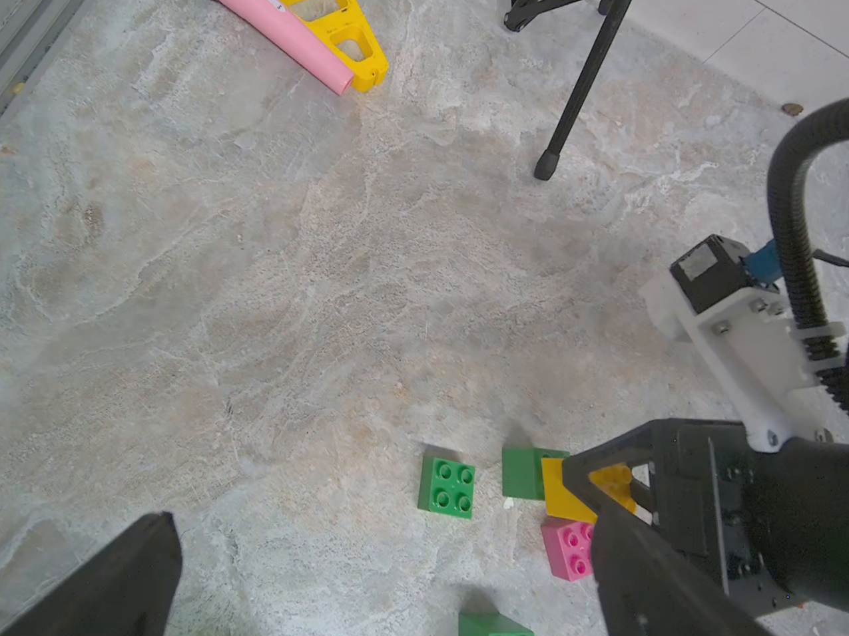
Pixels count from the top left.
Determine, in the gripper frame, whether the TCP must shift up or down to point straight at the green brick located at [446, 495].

Down.

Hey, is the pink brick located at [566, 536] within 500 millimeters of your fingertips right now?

Yes.

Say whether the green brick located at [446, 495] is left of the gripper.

No.

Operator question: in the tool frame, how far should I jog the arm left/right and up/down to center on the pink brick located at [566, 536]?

Right 12.6 centimeters / down 20.2 centimeters.

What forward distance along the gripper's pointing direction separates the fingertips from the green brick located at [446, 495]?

13.9 centimeters.

